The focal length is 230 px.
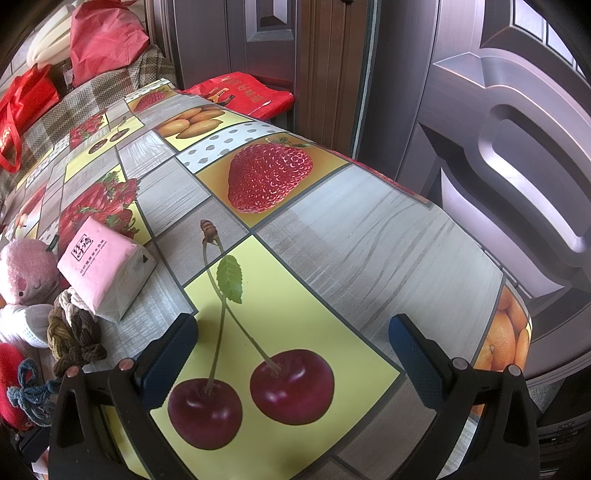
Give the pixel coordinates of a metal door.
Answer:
(517,147)

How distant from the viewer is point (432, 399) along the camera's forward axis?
0.059m

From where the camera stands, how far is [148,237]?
142mm

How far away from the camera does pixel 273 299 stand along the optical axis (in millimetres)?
120

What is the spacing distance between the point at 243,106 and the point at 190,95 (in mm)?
210

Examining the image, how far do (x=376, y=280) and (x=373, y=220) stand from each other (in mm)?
44

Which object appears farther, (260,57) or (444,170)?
(260,57)

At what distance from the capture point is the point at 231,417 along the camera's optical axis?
8.6 cm

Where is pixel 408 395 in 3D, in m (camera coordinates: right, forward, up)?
(0.060, 0.089, -0.076)

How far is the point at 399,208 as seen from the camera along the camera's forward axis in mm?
152

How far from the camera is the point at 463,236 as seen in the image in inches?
5.45

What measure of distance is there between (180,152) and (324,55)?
25.3cm

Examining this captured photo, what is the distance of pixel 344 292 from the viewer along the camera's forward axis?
0.121m

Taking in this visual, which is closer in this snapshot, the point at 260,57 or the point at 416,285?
the point at 416,285

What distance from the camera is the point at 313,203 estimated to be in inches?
6.13

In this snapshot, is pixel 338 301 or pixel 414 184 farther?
pixel 414 184

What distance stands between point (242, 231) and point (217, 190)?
47 mm

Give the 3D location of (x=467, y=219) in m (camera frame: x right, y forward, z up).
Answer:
(0.343, 0.352, 0.059)

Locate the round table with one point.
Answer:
(369, 239)
